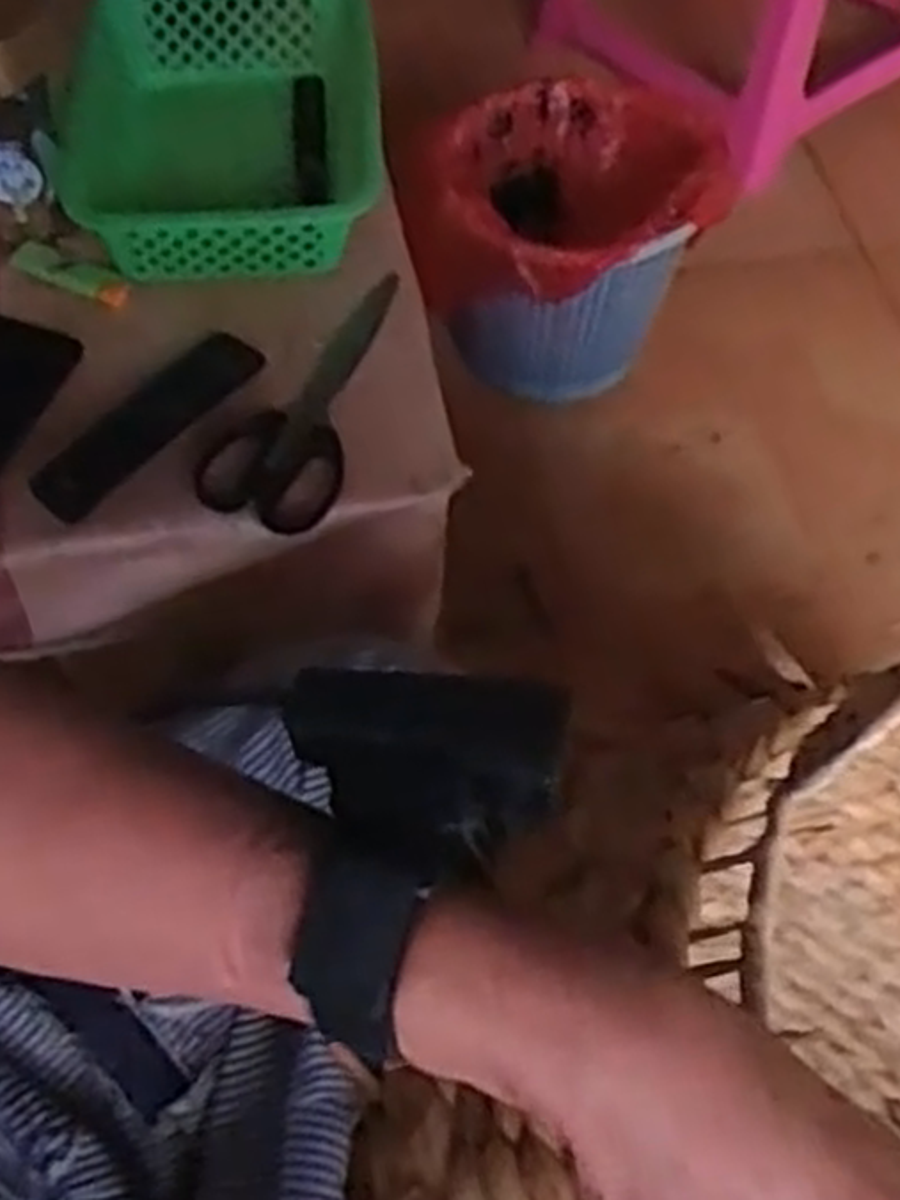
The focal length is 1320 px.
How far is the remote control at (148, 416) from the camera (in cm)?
71.7
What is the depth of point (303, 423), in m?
0.73
